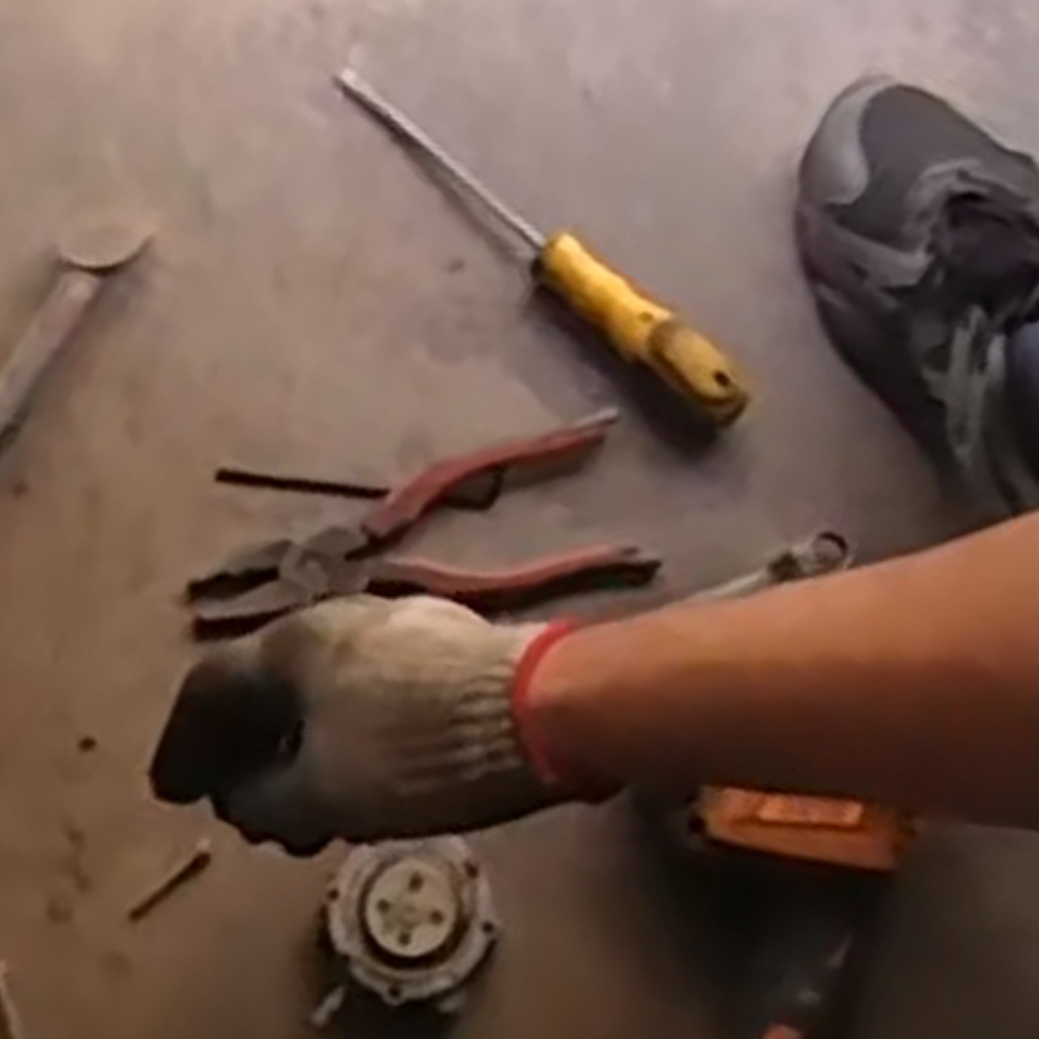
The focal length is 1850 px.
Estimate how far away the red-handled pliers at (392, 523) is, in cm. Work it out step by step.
Opposite edges: (191, 627), (658, 556)
Physical span across the view ≈ 19.9 cm
Span in the image = √((658 - 191)² + (627 - 556)²) = 472 px
Distance = focal length × physical span / span in the image = 1850 × 19.9 / 472 = 78.0 cm
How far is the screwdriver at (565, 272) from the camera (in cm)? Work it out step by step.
Opposite edges: (335, 73), (741, 416)
Physical span across the view ≈ 23.5 cm
Span in the image = √((741 - 335)² + (416 - 73)²) = 531 px
Distance = focal length × physical span / span in the image = 1850 × 23.5 / 531 = 81.9 cm
